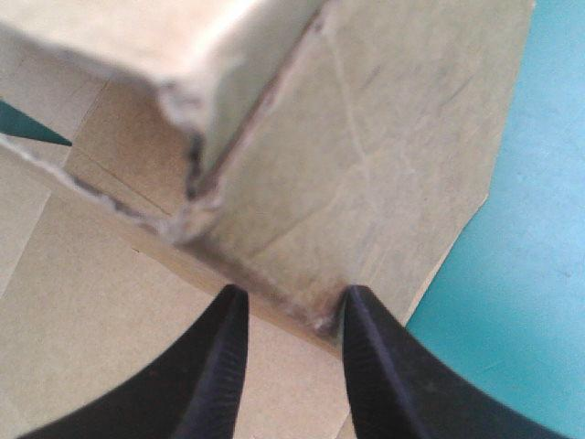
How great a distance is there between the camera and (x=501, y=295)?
0.702 ft

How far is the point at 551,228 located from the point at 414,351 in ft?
0.521

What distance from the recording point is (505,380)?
0.679 feet

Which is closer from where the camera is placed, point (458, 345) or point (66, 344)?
point (458, 345)

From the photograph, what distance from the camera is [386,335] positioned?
92 mm

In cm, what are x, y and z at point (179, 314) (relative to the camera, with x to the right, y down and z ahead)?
(-6.8, 7.0, 27.5)

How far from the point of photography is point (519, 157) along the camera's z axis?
221mm

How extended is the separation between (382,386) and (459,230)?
125 millimetres

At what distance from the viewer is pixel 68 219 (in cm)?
32.7

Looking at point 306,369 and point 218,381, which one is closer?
point 218,381

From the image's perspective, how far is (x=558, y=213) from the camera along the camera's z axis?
8.30 inches

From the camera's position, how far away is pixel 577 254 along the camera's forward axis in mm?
205

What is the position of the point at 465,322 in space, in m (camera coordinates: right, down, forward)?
(0.083, 0.059, 0.218)

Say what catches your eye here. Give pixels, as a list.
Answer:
- box [384,155]

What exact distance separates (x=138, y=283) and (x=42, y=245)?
9.6 cm

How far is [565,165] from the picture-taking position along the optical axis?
8.39 inches

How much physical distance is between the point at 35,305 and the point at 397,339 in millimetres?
316

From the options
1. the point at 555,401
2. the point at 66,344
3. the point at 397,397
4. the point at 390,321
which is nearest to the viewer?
the point at 397,397
